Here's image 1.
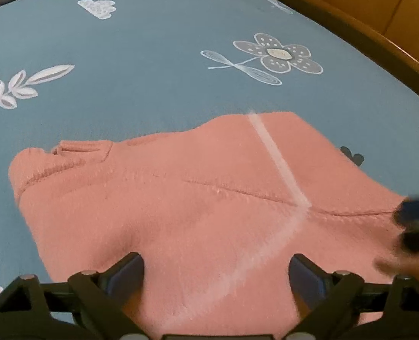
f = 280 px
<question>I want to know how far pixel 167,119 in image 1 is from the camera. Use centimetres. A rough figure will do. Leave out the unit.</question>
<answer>29</answer>
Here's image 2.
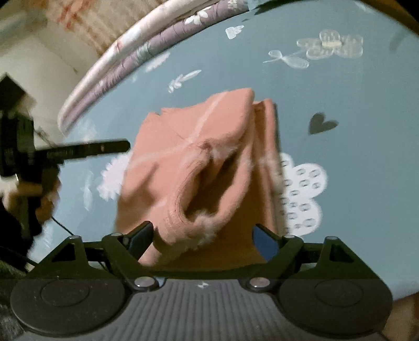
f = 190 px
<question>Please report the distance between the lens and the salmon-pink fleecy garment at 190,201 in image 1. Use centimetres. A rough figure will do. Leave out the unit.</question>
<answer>17</answer>
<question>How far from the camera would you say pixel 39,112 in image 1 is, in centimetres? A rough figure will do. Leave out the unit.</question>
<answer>26</answer>
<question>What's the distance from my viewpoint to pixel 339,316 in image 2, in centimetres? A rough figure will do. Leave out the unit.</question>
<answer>3</answer>
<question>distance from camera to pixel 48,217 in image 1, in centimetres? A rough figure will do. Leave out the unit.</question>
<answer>15</answer>
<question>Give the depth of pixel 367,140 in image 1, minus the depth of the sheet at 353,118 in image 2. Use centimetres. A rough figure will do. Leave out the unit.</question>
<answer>15</answer>
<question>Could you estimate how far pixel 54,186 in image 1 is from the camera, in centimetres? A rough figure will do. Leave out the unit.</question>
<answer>17</answer>
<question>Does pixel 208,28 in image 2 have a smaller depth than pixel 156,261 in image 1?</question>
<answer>no</answer>
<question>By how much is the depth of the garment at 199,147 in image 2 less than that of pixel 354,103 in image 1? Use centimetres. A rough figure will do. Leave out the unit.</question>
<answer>22</answer>
